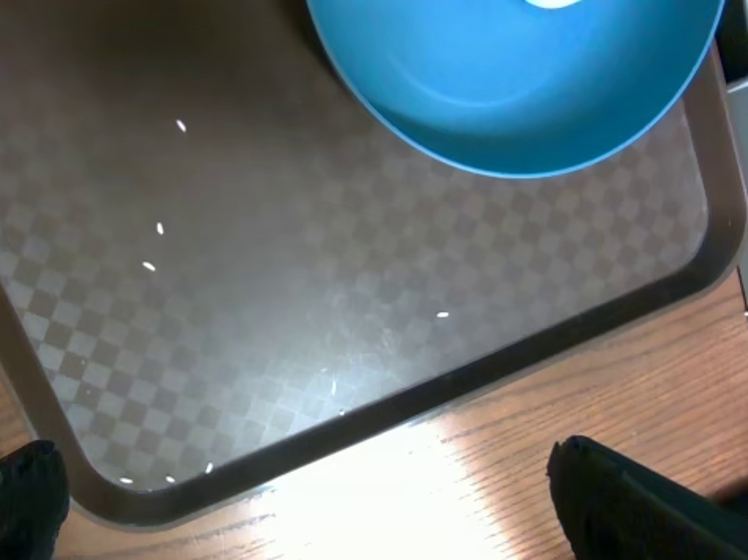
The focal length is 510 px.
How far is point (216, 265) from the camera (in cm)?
26.9
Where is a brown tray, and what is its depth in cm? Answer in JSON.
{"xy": [359, 283], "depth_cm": 27.9}
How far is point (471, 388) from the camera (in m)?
0.286
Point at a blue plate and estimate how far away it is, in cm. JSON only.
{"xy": [519, 87], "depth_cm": 27.6}
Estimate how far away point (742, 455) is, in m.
0.325
